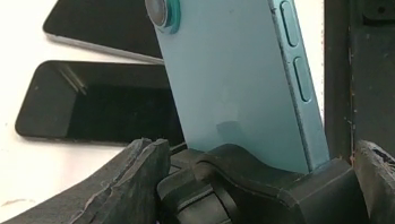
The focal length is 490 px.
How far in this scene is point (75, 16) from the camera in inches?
18.11

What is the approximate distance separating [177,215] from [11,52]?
37.8cm

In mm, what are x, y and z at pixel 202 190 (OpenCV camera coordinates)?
(2, 22, 139)

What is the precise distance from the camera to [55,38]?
1.505ft

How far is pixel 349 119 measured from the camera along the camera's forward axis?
357 mm

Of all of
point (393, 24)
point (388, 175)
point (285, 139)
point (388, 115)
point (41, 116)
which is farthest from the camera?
point (41, 116)

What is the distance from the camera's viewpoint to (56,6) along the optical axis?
471mm

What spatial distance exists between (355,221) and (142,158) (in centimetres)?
5.5

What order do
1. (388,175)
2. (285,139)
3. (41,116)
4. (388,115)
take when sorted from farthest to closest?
1. (41,116)
2. (388,115)
3. (285,139)
4. (388,175)

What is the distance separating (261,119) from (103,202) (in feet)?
0.18

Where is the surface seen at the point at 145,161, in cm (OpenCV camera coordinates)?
(-1.2, 1.2, 12.6)

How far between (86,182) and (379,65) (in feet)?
1.02

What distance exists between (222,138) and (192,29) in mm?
36

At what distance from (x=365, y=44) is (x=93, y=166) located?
23.3 centimetres

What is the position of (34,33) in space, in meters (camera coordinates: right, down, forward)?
(-0.147, -0.072, 0.471)

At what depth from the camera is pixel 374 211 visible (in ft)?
0.36

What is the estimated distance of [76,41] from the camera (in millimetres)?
448

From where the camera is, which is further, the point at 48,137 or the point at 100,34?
the point at 100,34

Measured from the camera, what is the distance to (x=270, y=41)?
126 millimetres

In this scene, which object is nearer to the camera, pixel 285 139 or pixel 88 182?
pixel 88 182

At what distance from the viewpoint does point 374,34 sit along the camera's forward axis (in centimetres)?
38.2

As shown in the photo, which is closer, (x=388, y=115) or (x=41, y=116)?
(x=388, y=115)

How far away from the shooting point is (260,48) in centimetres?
13.0
